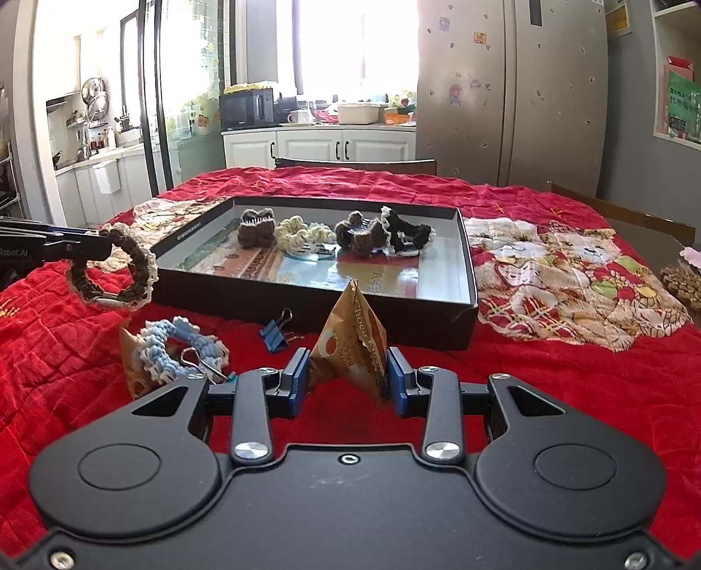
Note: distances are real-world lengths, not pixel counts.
Kindly provide the distance between the spot at pixel 490,30 and the spot at pixel 142,71. Round it. Write numbers in words.
One hundred eighty-six centimetres.
I need the actual distance from the spot at pixel 117,64 to the spot at pixel 153,297, not the on-screen one. Round it. Write numbers in words.
Four hundred thirteen centimetres.
farther from camera: the spot at pixel 490,30 than the spot at pixel 228,56? Write 1 for yes and 0 for no.
0
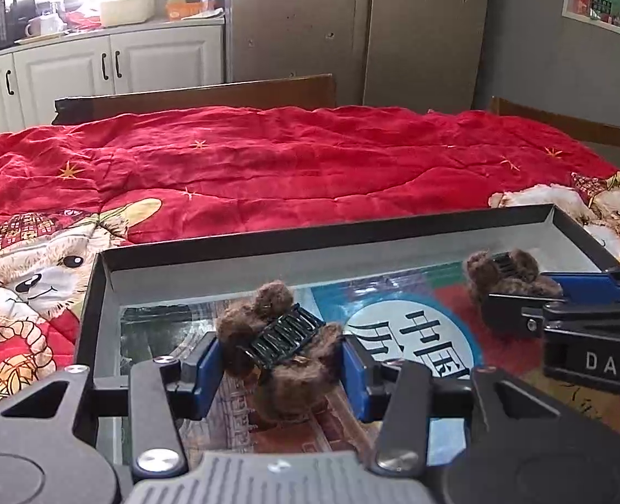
Kindly provide the distance between the spot at pixel 77,219 and the spot at pixel 380,299. Round it. Write numbers in words.
Twenty-three centimetres.
I need the actual distance from the spot at pixel 412,350 to the spot at pixel 64,269, not the on-screen one. Round it. Write numbers in words.
Twenty-two centimetres.
farther from camera: the spot at pixel 462,152 than the spot at pixel 77,219? Write 1 for yes and 0 for no.
1
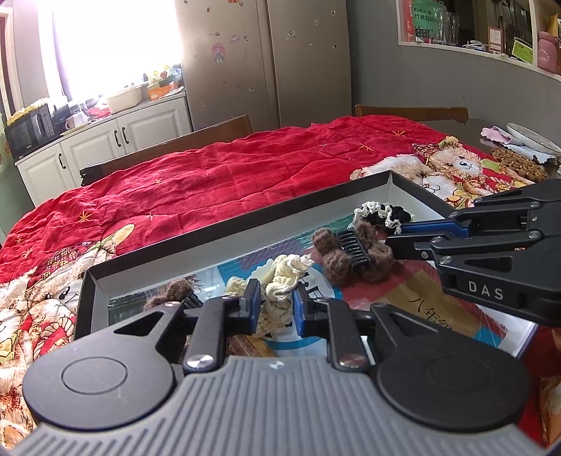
Kindly provide the distance between the spot at pixel 200,293 and the spot at pixel 356,320. Round it. Write numbers in words.
Fourteen centimetres.
I need the actual distance from the spot at pixel 304,143 to the spot at pixel 81,239, not the on-screen one. Round it. Write numbers in words.
Thirty-nine centimetres.
farther from camera: the spot at pixel 81,239 than the spot at pixel 356,320? Write 1 for yes and 0 for no.
1
